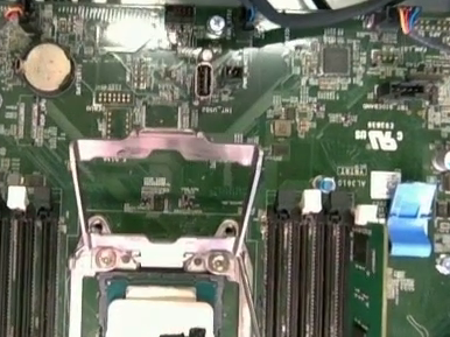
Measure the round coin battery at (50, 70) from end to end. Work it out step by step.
True size ≈ 2.3 cm
Opposite edges: (29, 48), (68, 88)
Size in pixels = √((68 − 29)² + (88 − 48)²) = 56 px
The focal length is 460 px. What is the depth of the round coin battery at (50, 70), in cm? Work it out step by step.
Depth = focal length × true size ÷ size in pixels = 460 × 2.3 ÷ 56 = 18.9 cm
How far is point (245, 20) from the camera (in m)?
0.183
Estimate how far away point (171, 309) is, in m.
0.185
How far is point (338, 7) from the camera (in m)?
0.212
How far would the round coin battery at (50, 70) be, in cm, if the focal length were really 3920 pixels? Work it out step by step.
Depth = focal length × true size ÷ size in pixels = 3920 × 2.3 ÷ 56 = 161.0 cm
